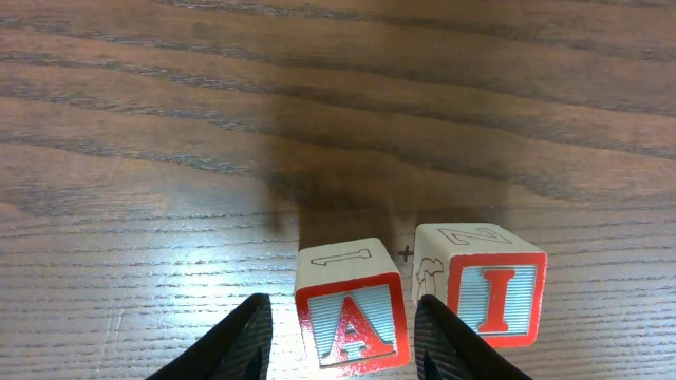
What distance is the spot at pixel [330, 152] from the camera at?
The spot at pixel [330, 152] sits about 0.116 m away.
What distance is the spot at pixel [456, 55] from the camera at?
The spot at pixel [456, 55] sits about 0.114 m away.
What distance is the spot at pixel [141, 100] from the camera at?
The spot at pixel [141, 100] sits about 0.107 m away.
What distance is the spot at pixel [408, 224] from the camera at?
The spot at pixel [408, 224] sits about 0.123 m away.
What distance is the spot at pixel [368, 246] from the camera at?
The spot at pixel [368, 246] sits about 0.114 m away.
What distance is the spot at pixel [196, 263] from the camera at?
The spot at pixel [196, 263] sits about 0.119 m away.
